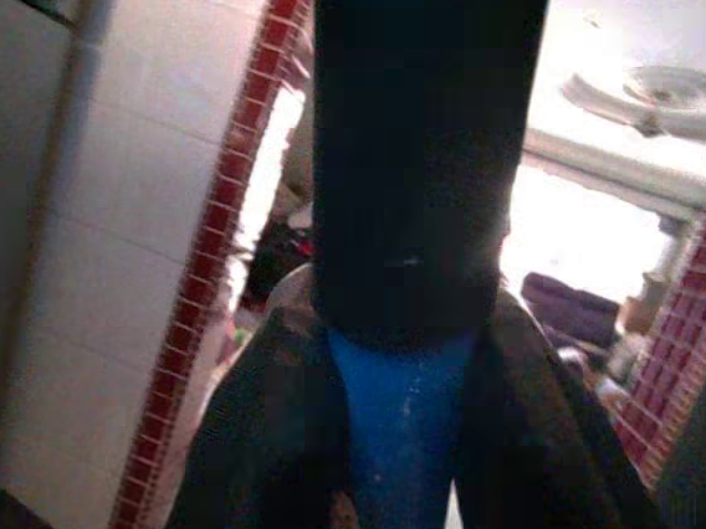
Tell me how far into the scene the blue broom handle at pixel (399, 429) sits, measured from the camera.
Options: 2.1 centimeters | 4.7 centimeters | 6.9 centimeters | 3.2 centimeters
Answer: 6.9 centimeters
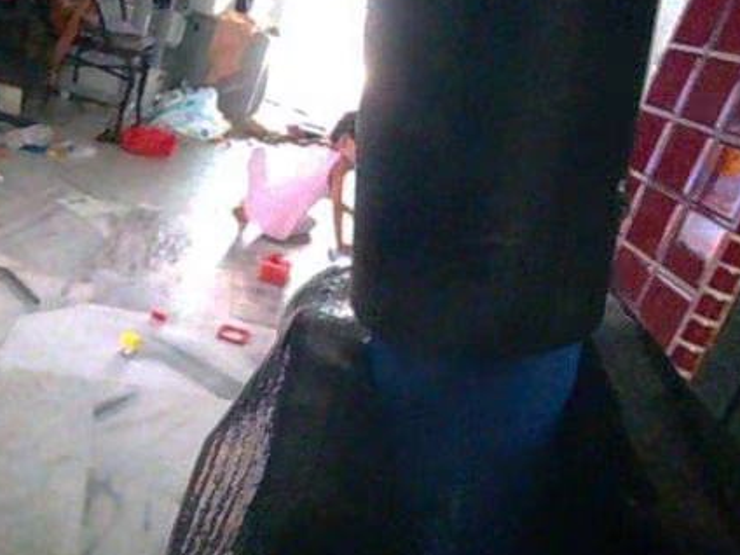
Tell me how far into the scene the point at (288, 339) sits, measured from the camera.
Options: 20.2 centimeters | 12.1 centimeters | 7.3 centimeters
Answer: 7.3 centimeters
